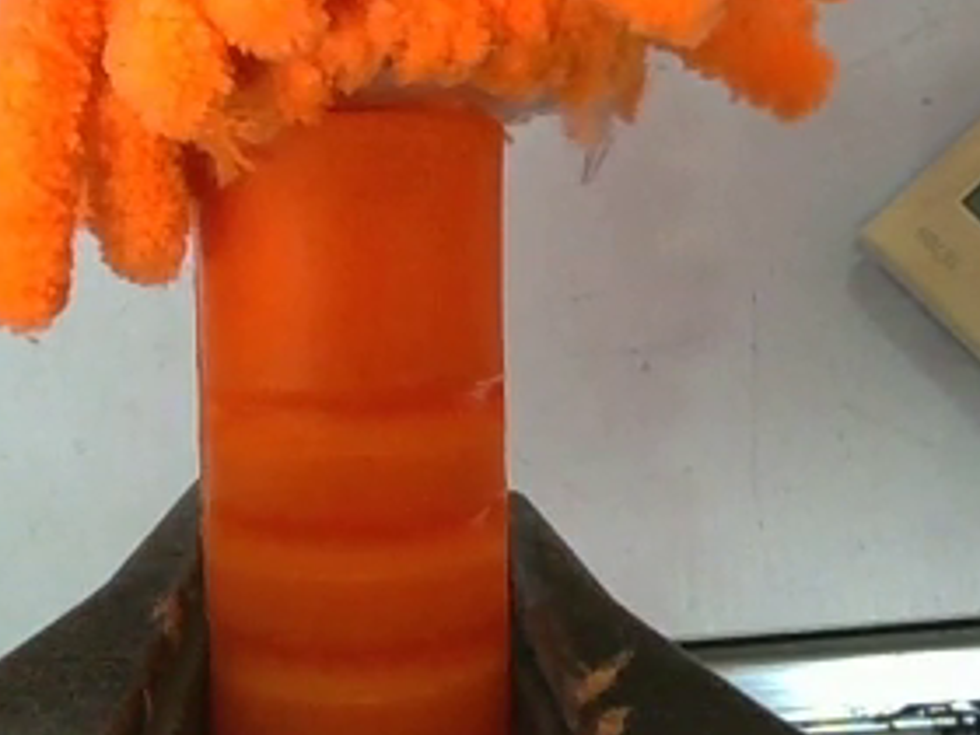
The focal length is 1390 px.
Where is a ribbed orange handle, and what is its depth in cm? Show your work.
Position in the image: (348, 285)
Edges: (212, 645), (506, 641)
Apparent size = sqrt((506 - 212)**2 + (645 - 641)**2) = 294 px
True size ~ 2.2 cm
Depth = focal length * true size / apparent size = 1390 * 2.2 / 294 = 10.4 cm
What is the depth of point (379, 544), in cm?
10.1
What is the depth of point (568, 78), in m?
0.099
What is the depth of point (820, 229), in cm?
27.5
